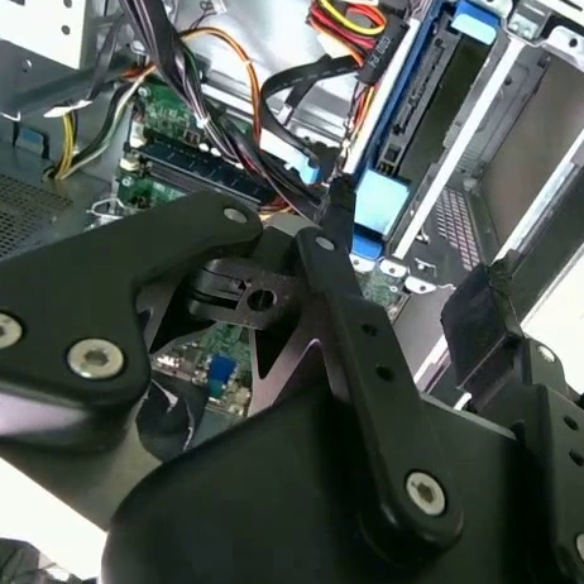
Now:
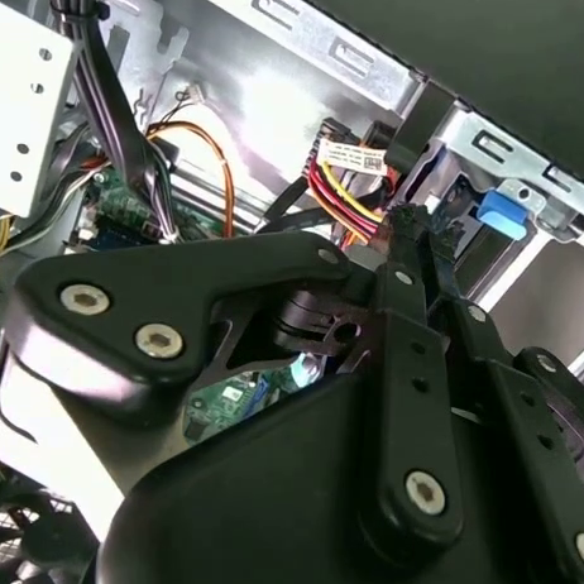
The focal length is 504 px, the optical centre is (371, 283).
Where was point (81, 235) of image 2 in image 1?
[132, 144]
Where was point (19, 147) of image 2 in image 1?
[65, 1]
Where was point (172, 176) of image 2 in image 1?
[206, 84]
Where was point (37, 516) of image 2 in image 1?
hidden
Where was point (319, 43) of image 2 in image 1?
out of view
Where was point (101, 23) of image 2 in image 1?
out of view
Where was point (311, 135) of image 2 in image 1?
hidden
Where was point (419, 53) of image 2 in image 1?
out of view
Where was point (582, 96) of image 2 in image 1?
out of view
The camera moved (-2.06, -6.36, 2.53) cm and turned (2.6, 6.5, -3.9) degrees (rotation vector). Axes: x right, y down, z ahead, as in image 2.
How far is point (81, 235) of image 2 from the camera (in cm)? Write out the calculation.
In image 1: (132, 144)
Lens distortion: small
With the camera's turn undone = (132, 144) rotated by (-2.6, -6.5, 3.9) degrees = (71, 142)
Shift in y = 142 - 235 = -93 px
Pixels from centre = 142 - 283 = -141 px
Depth = (focal length * move down - pixels from centre * move ahead) / shift = (504 * (-6.36) - (-141) * 2.53) / (-93) = (-3205.44 - (-356.73)) / (-93) = -2848.71 / (-93) = 30.6 cm
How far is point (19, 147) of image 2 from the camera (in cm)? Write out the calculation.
In image 1: (65, 1)
Lens distortion: too large to triangulate
Depth ~ 15.0 cm
